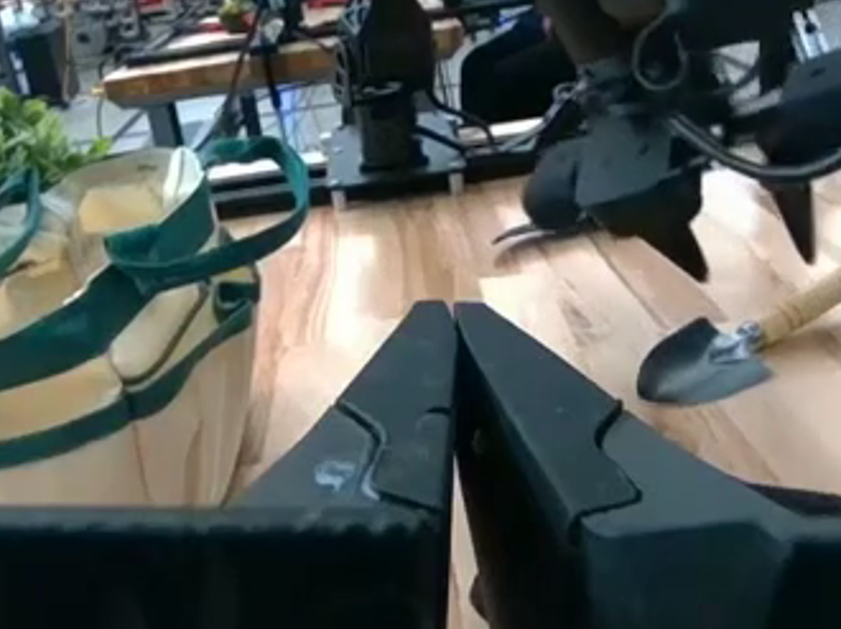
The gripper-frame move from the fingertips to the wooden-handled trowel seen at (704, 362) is 171 mm to the right, 180 mm down and 307 mm forward.
